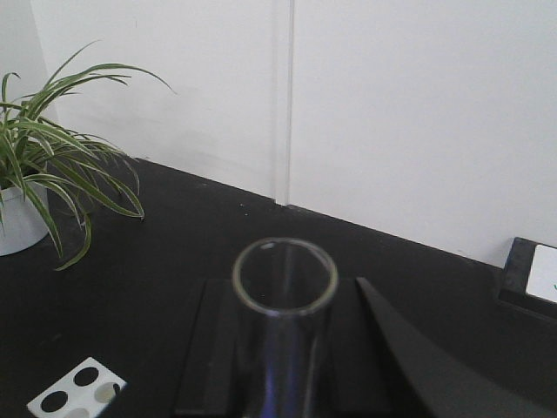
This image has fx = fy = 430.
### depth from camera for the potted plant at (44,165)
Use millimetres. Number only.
740

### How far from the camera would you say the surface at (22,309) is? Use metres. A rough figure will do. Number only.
0.64

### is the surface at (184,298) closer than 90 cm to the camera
Yes

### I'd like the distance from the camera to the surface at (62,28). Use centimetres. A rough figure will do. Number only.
107

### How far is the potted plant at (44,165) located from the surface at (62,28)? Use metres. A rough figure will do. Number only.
0.51

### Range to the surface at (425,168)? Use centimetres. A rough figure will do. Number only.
74

